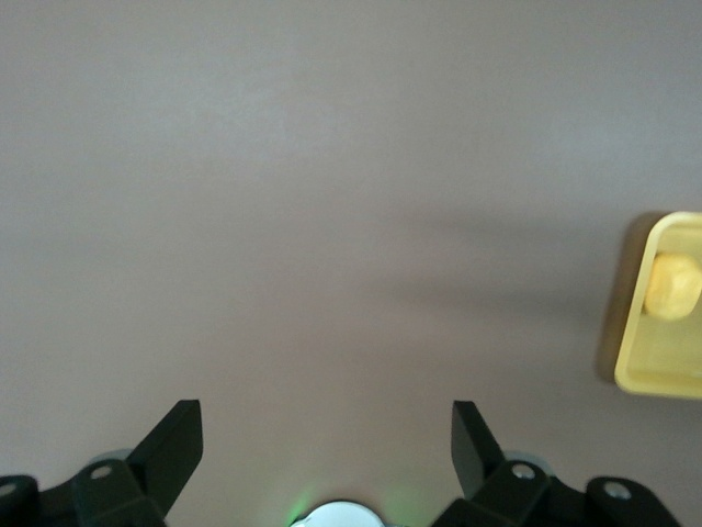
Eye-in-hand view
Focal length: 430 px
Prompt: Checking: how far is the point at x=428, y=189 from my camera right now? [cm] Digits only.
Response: 58.9

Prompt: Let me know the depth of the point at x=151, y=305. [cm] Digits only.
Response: 65.8

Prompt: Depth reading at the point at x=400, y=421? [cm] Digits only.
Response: 67.0

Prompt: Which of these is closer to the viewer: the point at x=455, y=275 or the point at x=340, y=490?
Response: point at x=455, y=275

